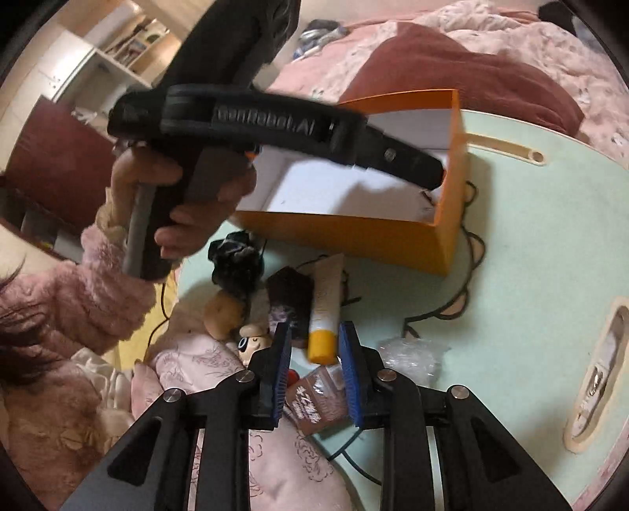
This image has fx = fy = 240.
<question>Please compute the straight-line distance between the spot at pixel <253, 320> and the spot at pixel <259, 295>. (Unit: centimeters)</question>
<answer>2.7 cm.</answer>
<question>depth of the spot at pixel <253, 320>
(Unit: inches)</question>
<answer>9.5 in.</answer>
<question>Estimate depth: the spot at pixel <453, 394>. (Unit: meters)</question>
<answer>0.059 m.</answer>
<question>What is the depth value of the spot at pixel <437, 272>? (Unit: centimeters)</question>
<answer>15.4 cm.</answer>
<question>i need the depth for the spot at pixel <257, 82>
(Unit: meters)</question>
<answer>1.273 m.</answer>
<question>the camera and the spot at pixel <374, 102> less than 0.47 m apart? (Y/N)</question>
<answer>Y.</answer>
